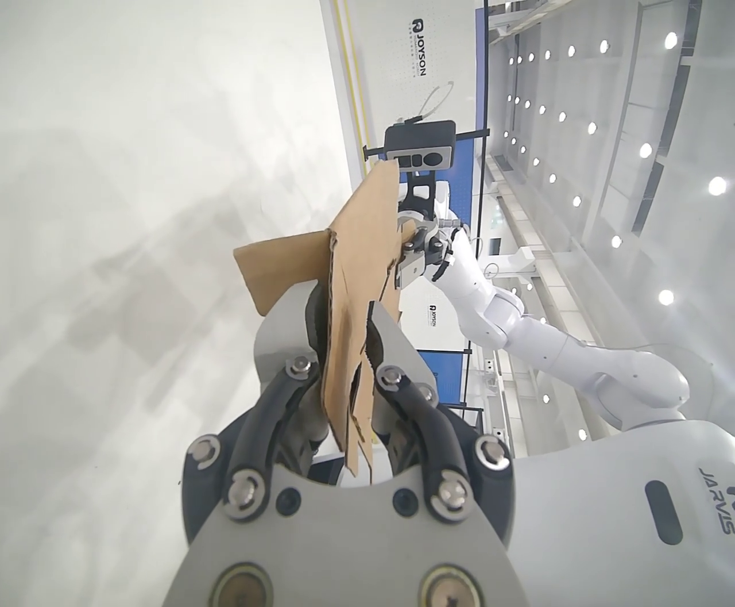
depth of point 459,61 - 2.1 meters
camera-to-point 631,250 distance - 4.0 meters
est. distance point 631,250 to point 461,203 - 3.5 meters
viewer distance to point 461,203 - 2.7 meters
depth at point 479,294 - 0.5 meters
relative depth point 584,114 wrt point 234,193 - 4.2 meters
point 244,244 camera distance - 0.3 meters
